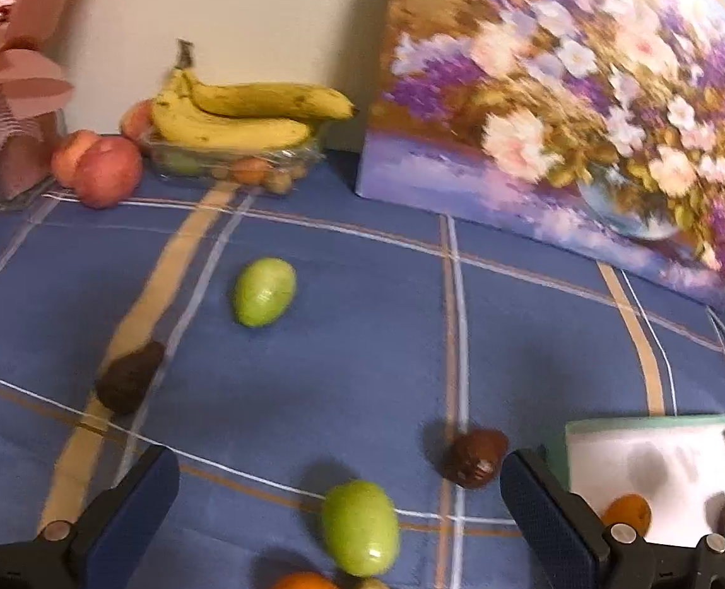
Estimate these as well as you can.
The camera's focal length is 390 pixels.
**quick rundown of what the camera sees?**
A table covered with a blue cloth has fruit spread over it, including two green ones, two dark brown ones and some orange ones. Bananas rest on a clear container at the back, next to some reddish fruit and a floral painting. Two dark gripper fingers show at the bottom, with part of a white tray with a green rim at the lower right.

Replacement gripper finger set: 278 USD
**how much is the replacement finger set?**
The replacement gripper finger set costs 278 USD.

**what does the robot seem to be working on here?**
It looks like it's picking up or sorting pieces of fruit, possibly into a tray.

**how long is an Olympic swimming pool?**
50 metres

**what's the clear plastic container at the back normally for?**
Holding or storing food

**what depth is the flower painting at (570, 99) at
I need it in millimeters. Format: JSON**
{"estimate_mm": 305}

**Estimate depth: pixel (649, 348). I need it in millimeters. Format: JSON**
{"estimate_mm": 308}

